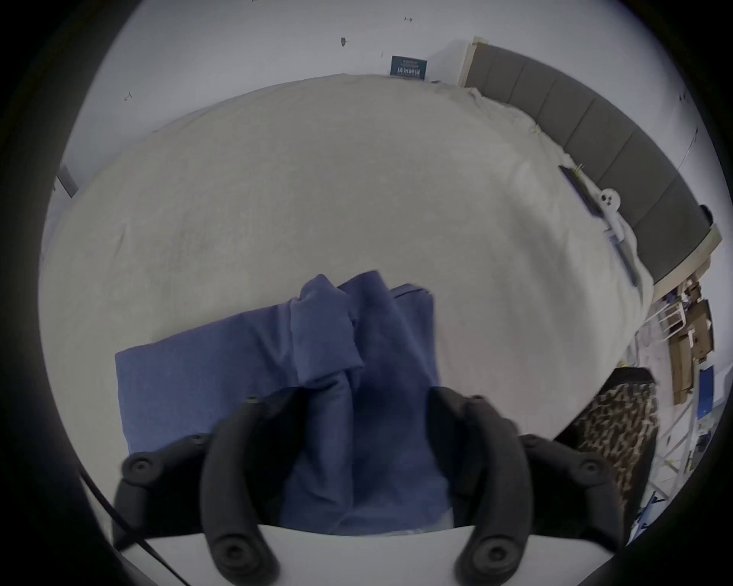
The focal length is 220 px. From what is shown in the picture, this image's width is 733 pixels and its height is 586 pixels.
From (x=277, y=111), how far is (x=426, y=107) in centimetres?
34.2

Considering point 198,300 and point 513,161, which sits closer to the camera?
point 198,300

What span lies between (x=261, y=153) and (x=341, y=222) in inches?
7.37

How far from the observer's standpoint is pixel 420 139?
0.940 feet

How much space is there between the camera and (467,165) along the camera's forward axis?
268 mm

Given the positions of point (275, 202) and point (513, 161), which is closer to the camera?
point (275, 202)

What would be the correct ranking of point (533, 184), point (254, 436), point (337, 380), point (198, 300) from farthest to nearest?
point (533, 184) → point (198, 300) → point (337, 380) → point (254, 436)

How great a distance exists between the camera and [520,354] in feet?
0.534

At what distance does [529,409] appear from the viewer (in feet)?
0.467

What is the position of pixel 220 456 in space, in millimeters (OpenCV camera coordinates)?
(-47, 52, 46)

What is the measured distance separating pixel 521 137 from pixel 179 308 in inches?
30.10

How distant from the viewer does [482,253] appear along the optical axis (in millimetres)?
202

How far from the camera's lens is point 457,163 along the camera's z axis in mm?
268

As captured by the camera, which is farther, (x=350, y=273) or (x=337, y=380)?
(x=350, y=273)

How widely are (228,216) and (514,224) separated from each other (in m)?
0.340

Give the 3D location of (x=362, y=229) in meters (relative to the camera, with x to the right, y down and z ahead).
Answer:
(-0.004, -0.060, 0.197)

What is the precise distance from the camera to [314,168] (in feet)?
0.756

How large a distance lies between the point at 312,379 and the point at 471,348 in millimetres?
127

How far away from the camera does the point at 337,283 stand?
173 mm

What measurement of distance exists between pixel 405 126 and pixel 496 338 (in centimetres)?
36.9

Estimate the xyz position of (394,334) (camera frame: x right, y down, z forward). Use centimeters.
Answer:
(1.8, 2.7, 14.1)

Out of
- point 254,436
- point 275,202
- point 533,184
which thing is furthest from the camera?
point 533,184

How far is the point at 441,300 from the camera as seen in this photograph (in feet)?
0.579
